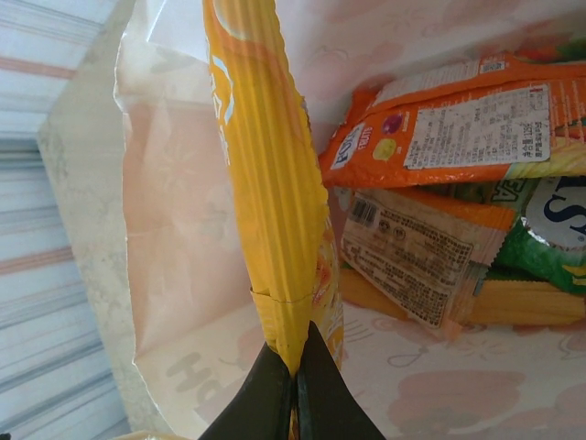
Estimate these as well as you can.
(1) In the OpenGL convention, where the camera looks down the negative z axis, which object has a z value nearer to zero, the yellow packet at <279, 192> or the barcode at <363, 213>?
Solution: the yellow packet
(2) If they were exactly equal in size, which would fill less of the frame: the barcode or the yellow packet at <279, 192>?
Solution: the barcode
